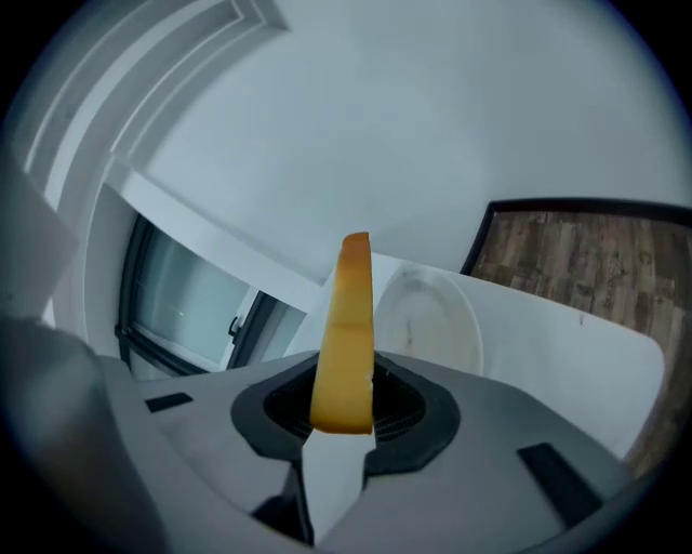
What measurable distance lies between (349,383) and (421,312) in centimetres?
13.6

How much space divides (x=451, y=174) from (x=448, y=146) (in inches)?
5.65

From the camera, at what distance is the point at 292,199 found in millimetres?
496

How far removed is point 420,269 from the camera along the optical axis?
0.210 m

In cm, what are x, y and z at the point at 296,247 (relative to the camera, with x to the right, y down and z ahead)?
(-17.0, -9.0, 53.4)

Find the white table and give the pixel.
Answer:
[574,347]

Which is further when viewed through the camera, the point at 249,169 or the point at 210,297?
the point at 210,297

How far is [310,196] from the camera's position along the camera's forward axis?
510mm

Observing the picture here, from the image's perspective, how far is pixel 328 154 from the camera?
0.492 metres

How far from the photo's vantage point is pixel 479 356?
10.6cm

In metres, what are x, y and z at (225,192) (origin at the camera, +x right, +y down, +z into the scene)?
(-0.395, -0.266, 0.426)

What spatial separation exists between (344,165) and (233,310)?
892 millimetres

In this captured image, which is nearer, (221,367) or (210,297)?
(210,297)

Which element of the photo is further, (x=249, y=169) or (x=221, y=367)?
(x=221, y=367)

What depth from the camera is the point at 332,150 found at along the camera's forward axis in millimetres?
492

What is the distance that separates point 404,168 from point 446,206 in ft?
0.905

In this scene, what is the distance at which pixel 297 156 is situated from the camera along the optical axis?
1.531 feet

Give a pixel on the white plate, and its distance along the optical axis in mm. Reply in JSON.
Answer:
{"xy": [438, 325], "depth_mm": 147}

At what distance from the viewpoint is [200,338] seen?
2.445 feet
